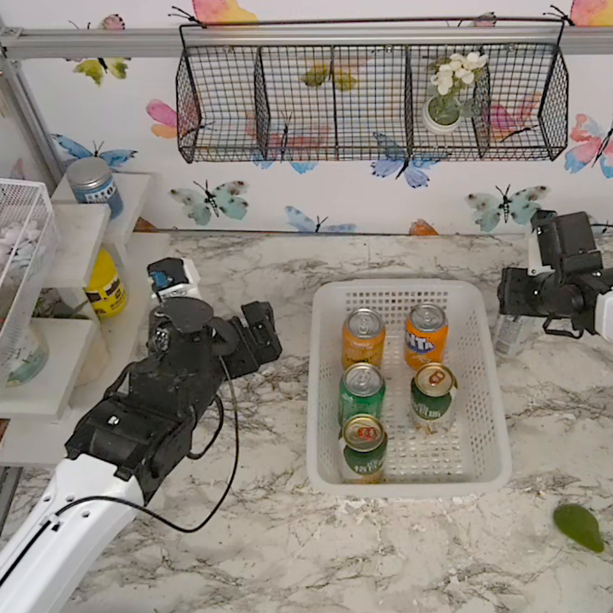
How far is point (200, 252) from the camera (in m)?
1.205
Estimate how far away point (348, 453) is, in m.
0.832
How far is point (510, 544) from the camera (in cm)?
86.7
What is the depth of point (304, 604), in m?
0.819
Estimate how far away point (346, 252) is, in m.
1.218
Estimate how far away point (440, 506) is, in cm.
90.1
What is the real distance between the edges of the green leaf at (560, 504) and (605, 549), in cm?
7.6
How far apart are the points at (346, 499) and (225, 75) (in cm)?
64.8
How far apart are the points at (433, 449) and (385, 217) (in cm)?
46.9
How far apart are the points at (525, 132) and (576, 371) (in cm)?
41.6
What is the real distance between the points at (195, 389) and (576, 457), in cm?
60.0
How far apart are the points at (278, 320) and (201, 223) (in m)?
0.284
